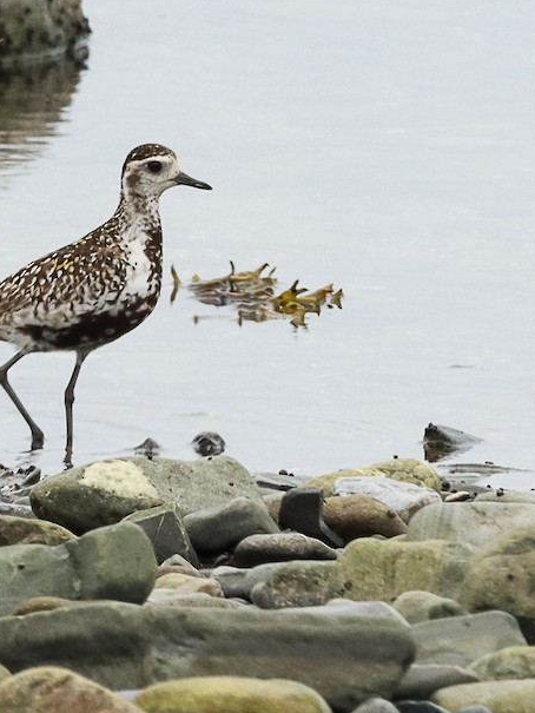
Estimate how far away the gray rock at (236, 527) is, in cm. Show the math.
Edges: (188, 539), (269, 512)
Physical span: about 28.8 cm
Apparent span = sqrt((269 - 188)^2 + (539 - 512)^2) = 85 px
Focal length: about 4340 px
Depth = focal length * physical span / apparent span = 4340 * 28.8 / 85 = 1470.5 cm
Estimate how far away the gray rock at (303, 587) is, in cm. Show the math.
Edges: (252, 587), (345, 581)
Physical span: about 27.7 cm
Apparent span = sqrt((345 - 252)^2 + (587 - 581)^2) = 93 px
Depth = focal length * physical span / apparent span = 4340 * 27.7 / 93 = 1292.7 cm
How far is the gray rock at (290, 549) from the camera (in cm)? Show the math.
Edges: (229, 560), (337, 550)
Physical span: about 36.1 cm
Apparent span = sqrt((337 - 229)^2 + (560 - 550)^2) = 108 px
Depth = focal length * physical span / apparent span = 4340 * 36.1 / 108 = 1450.7 cm
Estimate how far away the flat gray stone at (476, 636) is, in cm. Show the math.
Edges: (414, 659), (526, 641)
Physical span: about 30.6 cm
Apparent span = sqrt((526 - 414)^2 + (659 - 641)^2) = 113 px
Depth = focal length * physical span / apparent span = 4340 * 30.6 / 113 = 1175.3 cm
